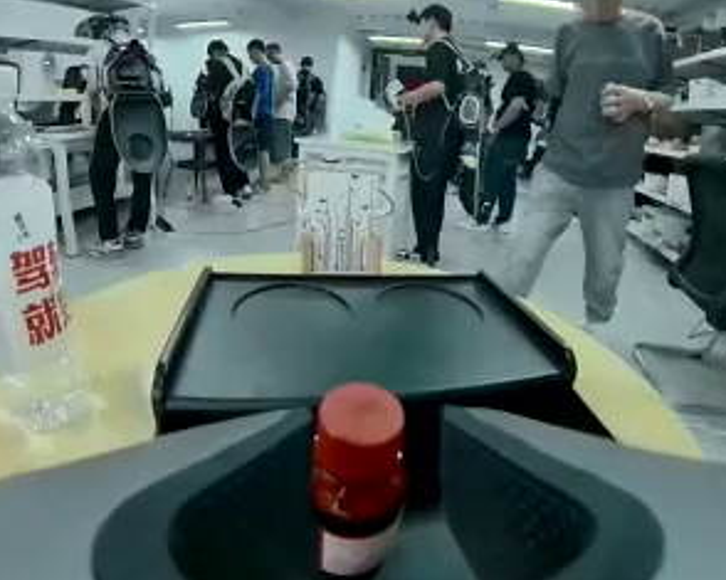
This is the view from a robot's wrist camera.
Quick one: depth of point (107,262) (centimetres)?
201 cm

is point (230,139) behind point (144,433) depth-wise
Yes

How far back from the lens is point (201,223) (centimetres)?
284 cm

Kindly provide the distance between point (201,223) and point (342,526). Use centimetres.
306 cm

